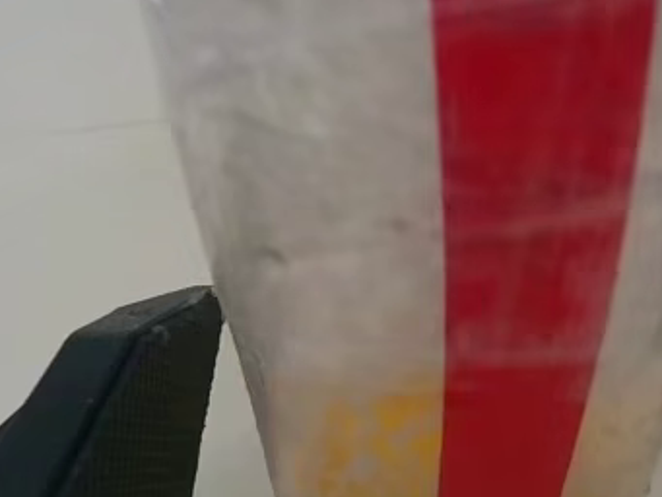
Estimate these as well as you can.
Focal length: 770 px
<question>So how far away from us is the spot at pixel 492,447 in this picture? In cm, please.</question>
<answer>Close to 7.8 centimetres.</answer>
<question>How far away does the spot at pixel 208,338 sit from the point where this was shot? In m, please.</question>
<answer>Roughly 0.093 metres.</answer>
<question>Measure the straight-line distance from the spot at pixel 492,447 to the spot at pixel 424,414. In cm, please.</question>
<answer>About 0.9 centimetres, straight-line.</answer>
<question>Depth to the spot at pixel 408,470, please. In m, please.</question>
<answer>About 0.076 metres from the camera.</answer>
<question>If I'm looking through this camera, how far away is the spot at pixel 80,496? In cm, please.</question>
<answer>6.5 centimetres, roughly.</answer>
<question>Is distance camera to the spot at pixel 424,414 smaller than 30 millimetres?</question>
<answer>No.</answer>
